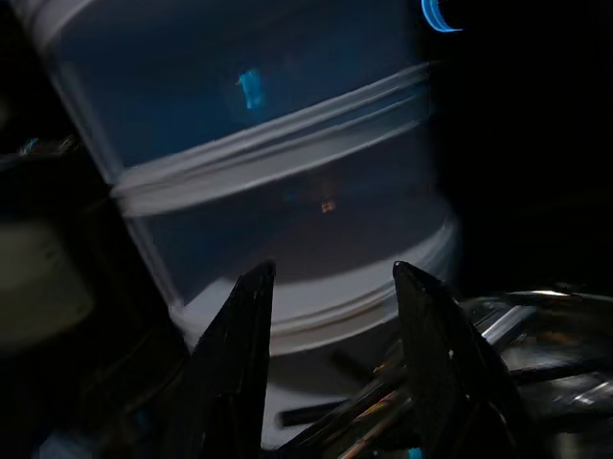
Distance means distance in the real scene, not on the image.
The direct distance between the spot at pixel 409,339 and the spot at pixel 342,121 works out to 18.5cm.
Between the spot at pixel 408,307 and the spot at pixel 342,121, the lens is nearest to the spot at pixel 408,307.
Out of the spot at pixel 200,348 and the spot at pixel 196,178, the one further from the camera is the spot at pixel 196,178.
